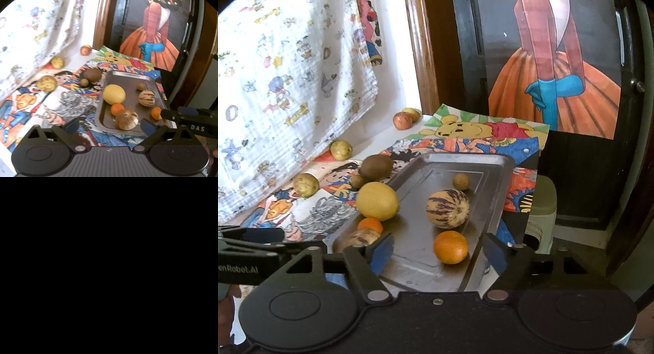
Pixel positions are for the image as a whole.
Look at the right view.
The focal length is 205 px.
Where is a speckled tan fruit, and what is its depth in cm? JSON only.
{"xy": [362, 237], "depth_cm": 20.7}
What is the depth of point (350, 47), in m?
0.436
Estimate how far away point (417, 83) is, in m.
0.665
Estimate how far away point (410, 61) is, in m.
0.619
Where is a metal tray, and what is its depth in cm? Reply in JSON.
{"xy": [501, 174], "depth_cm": 33.3}
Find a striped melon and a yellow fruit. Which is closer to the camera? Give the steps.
Striped melon: at (447, 208), depth ≈ 23.1 cm
Yellow fruit: at (377, 200), depth ≈ 26.3 cm
Depths: 23.1 < 26.3
Closer: striped melon
